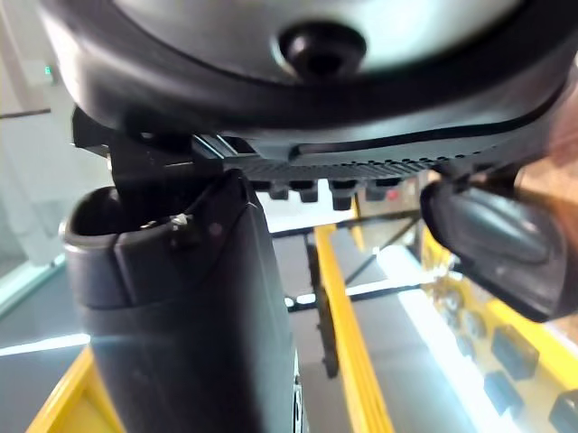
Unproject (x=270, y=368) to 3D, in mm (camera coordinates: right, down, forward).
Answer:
(-7, 41, 76)

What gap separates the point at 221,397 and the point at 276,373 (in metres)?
0.022

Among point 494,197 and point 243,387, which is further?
point 494,197

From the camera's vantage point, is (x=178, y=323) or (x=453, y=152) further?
(x=453, y=152)

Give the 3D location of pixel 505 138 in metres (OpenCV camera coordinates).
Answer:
(0.053, -0.021, 0.068)

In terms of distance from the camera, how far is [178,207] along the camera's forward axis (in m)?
0.073

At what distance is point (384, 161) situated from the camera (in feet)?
0.276

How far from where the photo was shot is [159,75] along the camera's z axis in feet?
0.168

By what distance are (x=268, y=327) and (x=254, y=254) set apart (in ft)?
0.069

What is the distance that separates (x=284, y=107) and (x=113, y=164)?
0.049 meters

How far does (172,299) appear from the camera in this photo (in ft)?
0.176

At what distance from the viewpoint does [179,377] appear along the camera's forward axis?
5.6cm

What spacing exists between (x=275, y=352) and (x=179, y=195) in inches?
2.04

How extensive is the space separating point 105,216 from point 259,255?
42 millimetres

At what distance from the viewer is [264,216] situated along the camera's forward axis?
9.0 centimetres

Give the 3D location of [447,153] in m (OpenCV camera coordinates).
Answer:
(0.044, -0.019, 0.079)

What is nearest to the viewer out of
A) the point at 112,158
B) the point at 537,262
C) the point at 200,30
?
the point at 200,30

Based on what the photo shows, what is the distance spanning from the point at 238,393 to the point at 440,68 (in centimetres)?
8.1

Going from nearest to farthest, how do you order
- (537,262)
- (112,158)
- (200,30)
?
(200,30)
(112,158)
(537,262)

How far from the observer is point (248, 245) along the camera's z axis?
72 mm

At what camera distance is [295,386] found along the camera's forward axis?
12.2 centimetres

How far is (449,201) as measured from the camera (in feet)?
1.383
